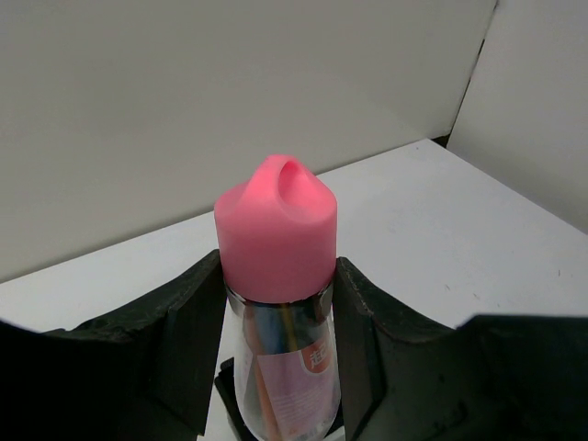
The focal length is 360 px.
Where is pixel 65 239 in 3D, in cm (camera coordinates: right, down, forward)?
(-29.4, 2.0, 46.1)

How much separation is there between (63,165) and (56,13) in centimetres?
15.6

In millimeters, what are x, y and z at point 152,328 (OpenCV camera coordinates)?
(-29, 21, 73)

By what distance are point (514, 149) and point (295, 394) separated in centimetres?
73.8

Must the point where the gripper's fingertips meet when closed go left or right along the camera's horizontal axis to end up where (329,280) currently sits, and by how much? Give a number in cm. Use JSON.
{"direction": "right", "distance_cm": 1.9}

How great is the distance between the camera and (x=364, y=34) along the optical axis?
51.7 cm

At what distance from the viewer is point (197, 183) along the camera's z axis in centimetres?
52.3

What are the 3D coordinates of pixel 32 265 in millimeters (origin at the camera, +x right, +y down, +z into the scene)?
(-337, 54, 459)

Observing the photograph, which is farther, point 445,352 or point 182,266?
point 182,266

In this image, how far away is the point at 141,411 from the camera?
69mm

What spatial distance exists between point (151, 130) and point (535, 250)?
57.7cm

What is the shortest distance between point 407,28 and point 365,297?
0.580 metres

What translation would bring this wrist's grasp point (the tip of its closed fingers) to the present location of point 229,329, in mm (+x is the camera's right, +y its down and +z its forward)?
(-70, 108, 276)

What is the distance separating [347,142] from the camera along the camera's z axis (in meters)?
0.652

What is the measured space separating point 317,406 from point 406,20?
57.4cm

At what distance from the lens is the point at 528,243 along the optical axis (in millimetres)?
560

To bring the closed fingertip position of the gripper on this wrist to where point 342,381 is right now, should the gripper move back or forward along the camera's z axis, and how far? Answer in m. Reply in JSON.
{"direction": "back", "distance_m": 0.034}

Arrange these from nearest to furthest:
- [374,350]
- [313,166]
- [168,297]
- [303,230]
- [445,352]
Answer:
[445,352]
[374,350]
[168,297]
[303,230]
[313,166]

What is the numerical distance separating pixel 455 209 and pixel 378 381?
60.8 cm

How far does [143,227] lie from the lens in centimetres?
52.0

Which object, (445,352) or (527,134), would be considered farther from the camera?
(527,134)

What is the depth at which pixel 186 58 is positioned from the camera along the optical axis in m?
0.402

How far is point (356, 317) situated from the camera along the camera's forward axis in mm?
90

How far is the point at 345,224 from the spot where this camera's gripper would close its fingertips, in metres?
0.429

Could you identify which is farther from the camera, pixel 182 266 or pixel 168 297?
pixel 182 266

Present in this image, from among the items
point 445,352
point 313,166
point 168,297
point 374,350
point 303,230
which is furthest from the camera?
point 313,166

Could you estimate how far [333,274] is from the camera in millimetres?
139
